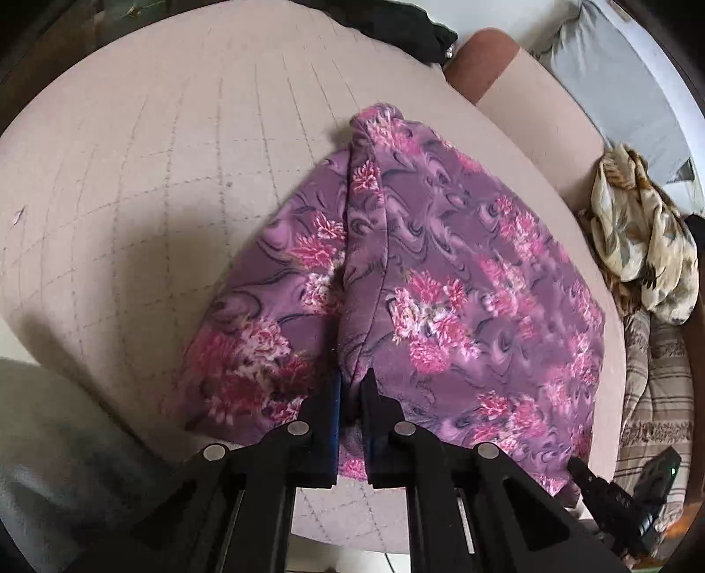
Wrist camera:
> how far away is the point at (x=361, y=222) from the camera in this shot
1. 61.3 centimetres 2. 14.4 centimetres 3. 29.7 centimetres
2. 14.4 centimetres
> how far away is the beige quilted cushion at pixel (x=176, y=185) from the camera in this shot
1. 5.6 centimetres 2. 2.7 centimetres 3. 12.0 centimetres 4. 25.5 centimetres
3. 12.0 centimetres
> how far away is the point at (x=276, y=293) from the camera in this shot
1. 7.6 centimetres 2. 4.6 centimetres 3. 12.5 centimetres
3. 12.5 centimetres
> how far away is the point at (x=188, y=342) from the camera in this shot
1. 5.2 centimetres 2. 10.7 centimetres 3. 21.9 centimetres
2. 10.7 centimetres
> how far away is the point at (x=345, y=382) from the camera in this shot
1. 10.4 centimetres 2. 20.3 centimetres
1. 10.4 centimetres
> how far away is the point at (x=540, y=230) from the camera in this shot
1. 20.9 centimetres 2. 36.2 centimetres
1. 20.9 centimetres
